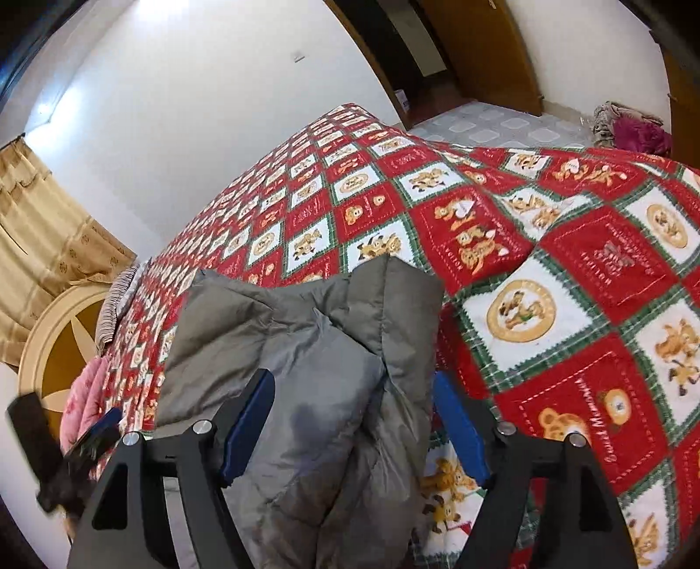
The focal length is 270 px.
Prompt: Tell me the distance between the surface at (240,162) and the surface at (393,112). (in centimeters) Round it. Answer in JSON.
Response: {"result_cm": 134}

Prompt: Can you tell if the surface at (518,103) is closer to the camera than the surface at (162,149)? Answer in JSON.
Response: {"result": true}

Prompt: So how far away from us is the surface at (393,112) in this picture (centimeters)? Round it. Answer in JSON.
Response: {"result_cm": 182}

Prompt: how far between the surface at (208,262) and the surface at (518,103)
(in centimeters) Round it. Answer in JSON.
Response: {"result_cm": 227}

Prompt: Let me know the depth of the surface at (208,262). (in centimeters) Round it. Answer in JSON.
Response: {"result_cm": 59}

